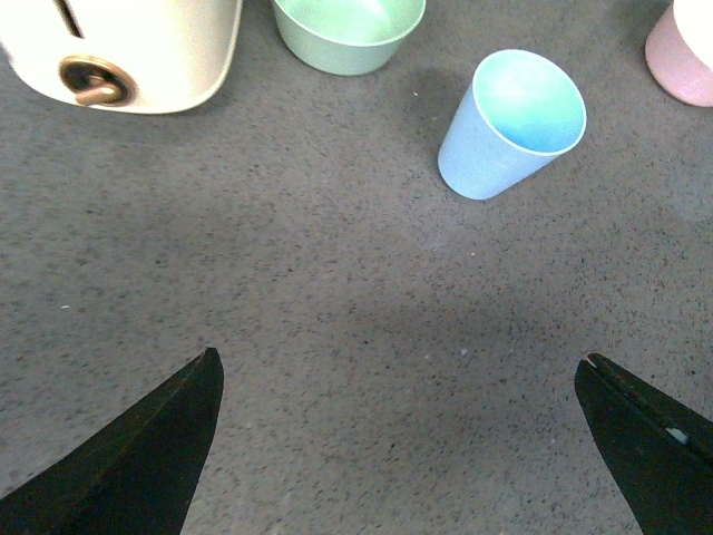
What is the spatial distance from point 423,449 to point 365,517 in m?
0.051

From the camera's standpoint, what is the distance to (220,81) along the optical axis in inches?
11.79

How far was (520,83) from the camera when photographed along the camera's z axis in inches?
11.84

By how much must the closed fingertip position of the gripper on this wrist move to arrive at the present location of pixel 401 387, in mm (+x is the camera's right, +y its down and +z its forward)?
(20, 50, 179)

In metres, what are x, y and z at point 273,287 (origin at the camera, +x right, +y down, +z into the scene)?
(-0.053, 0.008, 0.285)

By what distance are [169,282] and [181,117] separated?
4.77 inches

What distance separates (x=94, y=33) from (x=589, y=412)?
27.2cm

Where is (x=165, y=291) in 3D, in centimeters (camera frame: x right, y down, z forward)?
(-11.6, 1.1, 27.0)

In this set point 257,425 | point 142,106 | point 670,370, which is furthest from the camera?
point 670,370

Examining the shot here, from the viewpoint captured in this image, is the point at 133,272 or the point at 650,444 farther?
the point at 133,272

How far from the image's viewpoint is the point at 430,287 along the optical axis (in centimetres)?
30.9

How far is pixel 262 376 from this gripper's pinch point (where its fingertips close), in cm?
18.1

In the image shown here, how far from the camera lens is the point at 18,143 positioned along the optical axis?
0.279 m

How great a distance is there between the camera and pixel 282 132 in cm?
32.4

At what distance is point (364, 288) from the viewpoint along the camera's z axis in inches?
11.74

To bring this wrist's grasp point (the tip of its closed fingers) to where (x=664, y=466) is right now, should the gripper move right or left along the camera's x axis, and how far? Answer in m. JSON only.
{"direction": "right", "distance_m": 0.045}

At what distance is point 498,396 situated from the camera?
0.292m

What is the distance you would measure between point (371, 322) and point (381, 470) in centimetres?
9.0

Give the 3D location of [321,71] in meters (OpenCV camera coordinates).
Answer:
(-0.027, -0.159, 0.349)

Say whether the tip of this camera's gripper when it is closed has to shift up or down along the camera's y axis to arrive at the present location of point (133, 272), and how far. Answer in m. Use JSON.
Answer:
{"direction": "up", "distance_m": 0.022}

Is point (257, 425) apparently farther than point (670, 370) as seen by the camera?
No

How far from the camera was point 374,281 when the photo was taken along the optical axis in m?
0.301

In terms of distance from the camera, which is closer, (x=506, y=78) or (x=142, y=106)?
(x=142, y=106)

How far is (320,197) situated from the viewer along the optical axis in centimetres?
31.3

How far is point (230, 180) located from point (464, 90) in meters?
0.213

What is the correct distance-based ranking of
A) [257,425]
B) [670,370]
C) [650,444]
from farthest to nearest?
[670,370], [257,425], [650,444]

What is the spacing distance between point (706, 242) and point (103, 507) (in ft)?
1.513
